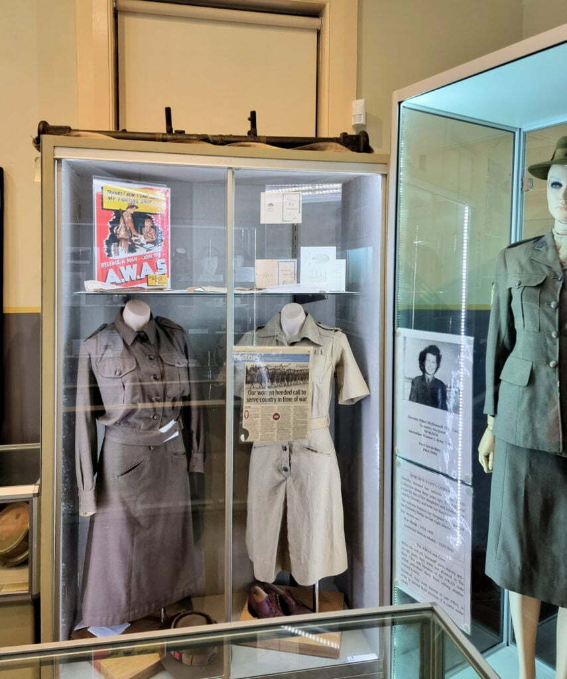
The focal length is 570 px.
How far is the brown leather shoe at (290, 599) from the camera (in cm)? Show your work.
Opposite edges: (265, 583), (302, 614)
True span across the view ≈ 19.7 cm
Apparent span = sqrt((302 - 265)^2 + (614 - 583)^2) = 48 px
Distance from the camera = focal length * true span / apparent span = 570 * 19.7 / 48 = 233.9 cm
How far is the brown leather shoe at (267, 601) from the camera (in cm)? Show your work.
Opposite edges: (247, 603), (280, 603)
True span across the view ≈ 13.3 cm
Apparent span = 280 - 247 = 33 px
Distance from the camera = focal length * true span / apparent span = 570 * 13.3 / 33 = 229.7 cm
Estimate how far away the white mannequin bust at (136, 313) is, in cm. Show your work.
Opposite edges: (136, 299), (136, 332)
True span across the view ≈ 12.9 cm
Apparent span = 332 - 299 = 33 px
Distance from the camera = focal length * true span / apparent span = 570 * 12.9 / 33 = 222.8 cm
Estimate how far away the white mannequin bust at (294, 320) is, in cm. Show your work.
Opposite edges: (293, 302), (293, 341)
True span across the view ≈ 15.8 cm
Apparent span = 341 - 302 = 39 px
Distance from the camera = focal length * true span / apparent span = 570 * 15.8 / 39 = 230.9 cm
